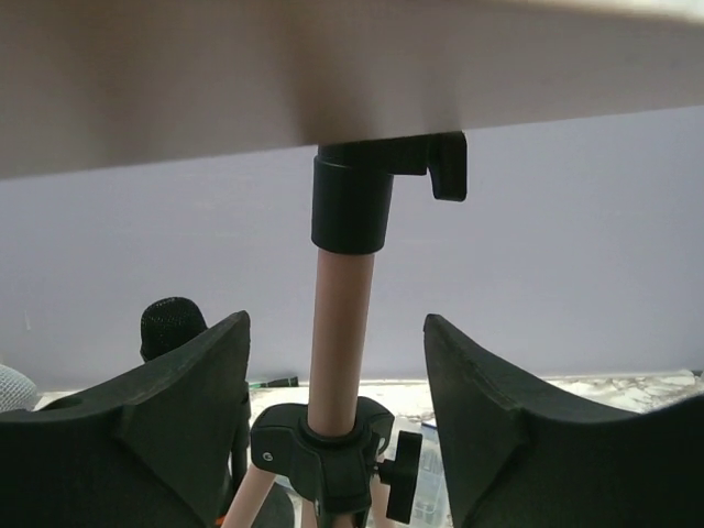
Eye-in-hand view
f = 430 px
Someone behind the camera is looking at the black tripod hub @ 325,451. Which way should they turn their head to see the black microphone @ 171,325, right or left? Return JSON. -> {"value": "left"}
Which half of the photo should I crop off to keep the black microphone @ 171,325, left or right? Return JSON. -> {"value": "right"}
